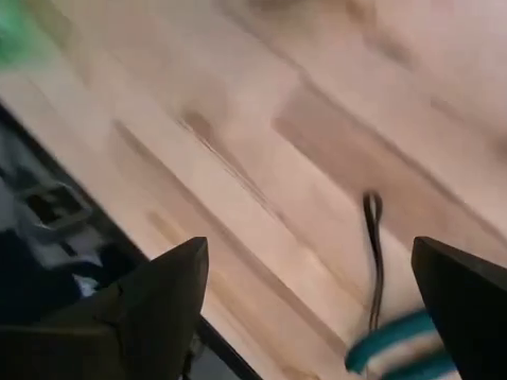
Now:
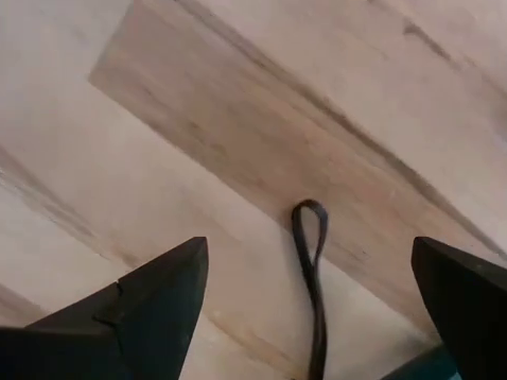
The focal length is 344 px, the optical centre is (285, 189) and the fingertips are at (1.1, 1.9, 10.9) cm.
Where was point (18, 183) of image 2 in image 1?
[237, 172]
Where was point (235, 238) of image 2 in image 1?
[333, 211]
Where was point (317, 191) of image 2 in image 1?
[380, 183]
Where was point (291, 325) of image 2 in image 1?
[363, 269]
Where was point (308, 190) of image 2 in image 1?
[373, 185]
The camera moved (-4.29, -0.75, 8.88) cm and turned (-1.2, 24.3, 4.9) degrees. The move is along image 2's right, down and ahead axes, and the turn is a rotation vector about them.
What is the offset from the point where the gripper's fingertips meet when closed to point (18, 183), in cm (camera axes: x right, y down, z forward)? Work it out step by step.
In image 1: (237, 172)
Lens distortion: too large to triangulate
Depth ≈ 11.8 cm
Right of the camera = (x - centre x) * depth / focal length = (18 - 285) * 11.8 / 344 = -9.2 cm
Down from the camera = (y - centre y) * depth / focal length = (183 - 189) * 11.8 / 344 = -0.2 cm
Offset = (right, down, depth) - fingertips = (-9.2, -0.2, 11.8) - (1.1, 1.9, 10.9) = (-10.3, -2.1, 0.9) cm
Between the fingers? no
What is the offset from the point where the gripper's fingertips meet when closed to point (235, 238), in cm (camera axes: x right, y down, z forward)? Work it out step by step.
In image 1: (333, 211)
Lens distortion: small
With the camera's turn undone = (333, 211) rotated by (1.2, -24.3, -4.9) degrees = (186, 206)
Shift in x = 186 - 235 = -49 px
Pixels from centre = 186 - 285 = -99 px
Depth = (focal length * move right - pixels from centre * move ahead) / shift = (344 * (-4.29) - (-99) * 8.88) / (-49) = (-1475.76 - (-879.12)) / (-49) = -596.64 / (-49) = 12.2 cm
Right of the camera = (x - centre x) * depth / focal length = (235 - 285) * 12.2 / 344 = -1.8 cm
Down from the camera = (y - centre y) * depth / focal length = (238 - 189) * 12.2 / 344 = 1.7 cm
Offset = (right, down, depth) - fingertips = (-1.8, 1.7, 12.2) - (1.1, 1.9, 10.9) = (-2.9, -0.2, 1.3) cm
Between the fingers? maybe
